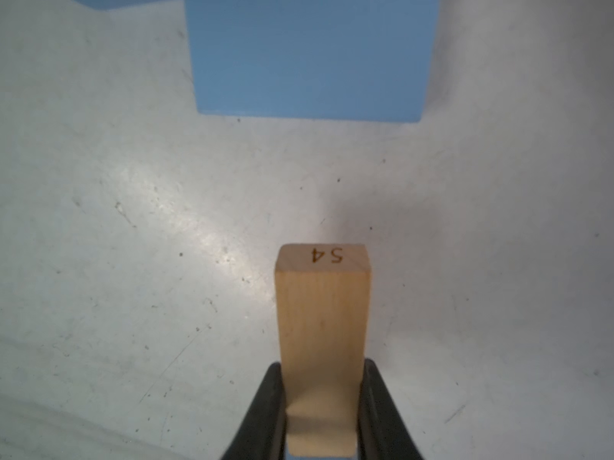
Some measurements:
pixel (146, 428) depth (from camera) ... 14.3 cm
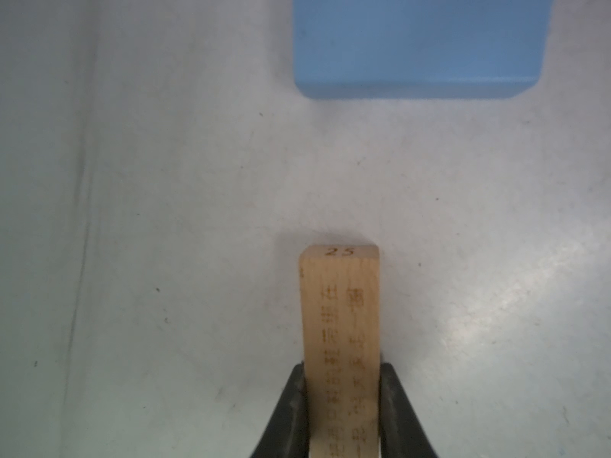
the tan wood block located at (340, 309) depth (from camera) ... 7.4 cm
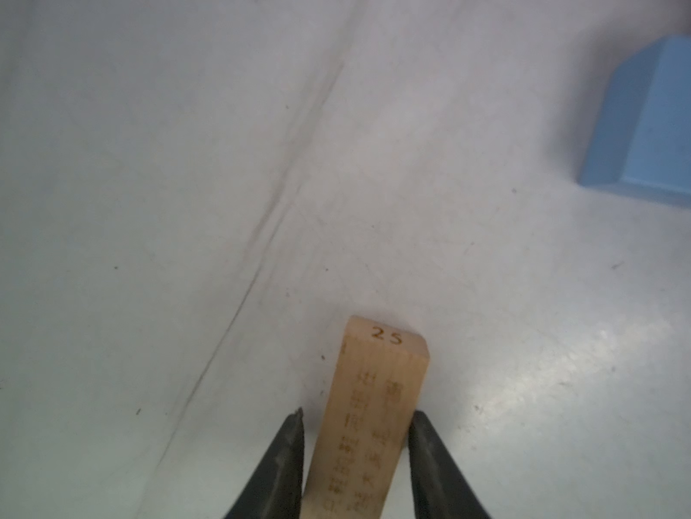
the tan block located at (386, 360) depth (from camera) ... 7.7 cm
